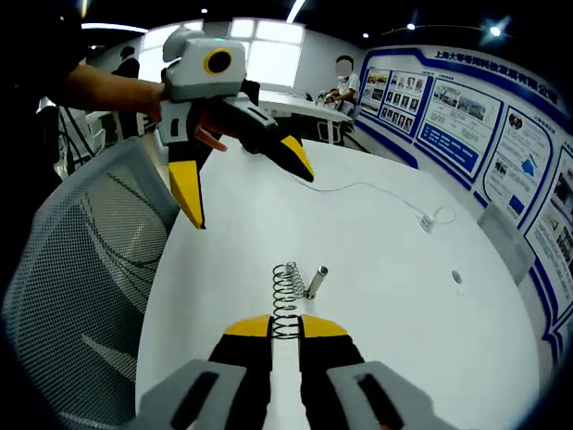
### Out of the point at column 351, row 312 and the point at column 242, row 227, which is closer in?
The point at column 351, row 312.

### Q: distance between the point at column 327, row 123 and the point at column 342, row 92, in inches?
~31.4in.

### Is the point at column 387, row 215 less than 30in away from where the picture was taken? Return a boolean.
True

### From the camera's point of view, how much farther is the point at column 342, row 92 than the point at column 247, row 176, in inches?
~75.7in.

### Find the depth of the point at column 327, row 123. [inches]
~85.1in.

